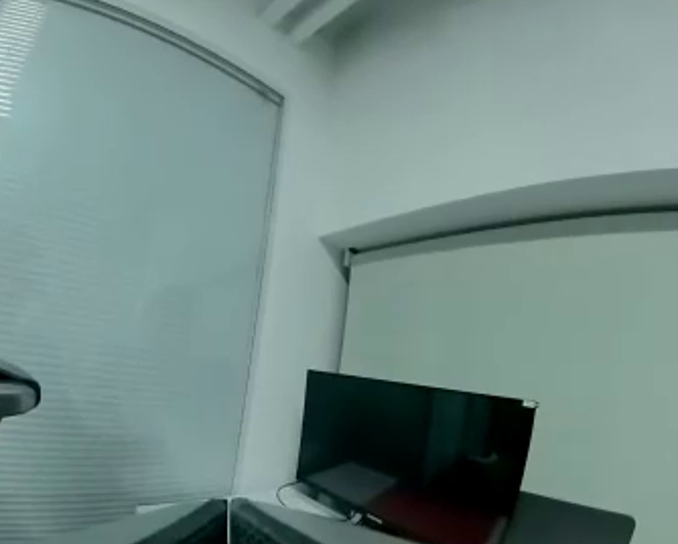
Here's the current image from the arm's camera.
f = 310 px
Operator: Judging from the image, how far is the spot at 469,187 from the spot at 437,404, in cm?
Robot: Just about 71.8 cm.
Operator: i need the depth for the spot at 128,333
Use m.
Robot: The spot at 128,333 sits about 0.685 m away.
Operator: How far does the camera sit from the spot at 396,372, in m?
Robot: Somewhere near 1.147 m.
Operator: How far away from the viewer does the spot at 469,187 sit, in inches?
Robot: Depth: 42.1 in.
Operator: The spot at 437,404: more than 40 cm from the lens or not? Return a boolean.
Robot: True
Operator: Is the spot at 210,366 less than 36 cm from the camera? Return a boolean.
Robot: False
